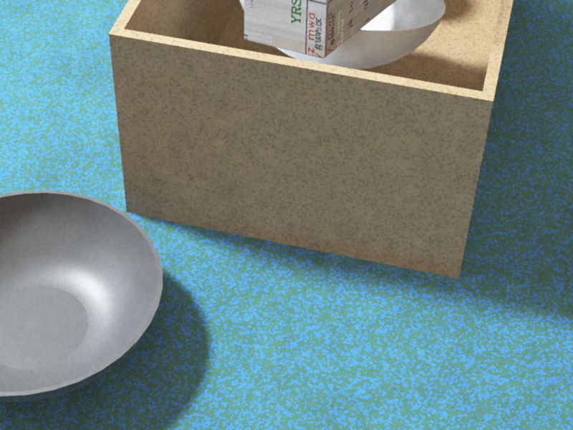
Can you tell me whether point x=420, y=70 or point x=205, y=417 is closer to the camera? point x=205, y=417
Camera-to-point x=61, y=107 range? 0.998 m
How far is point x=261, y=49 from where the picture was taken? 1.058 m
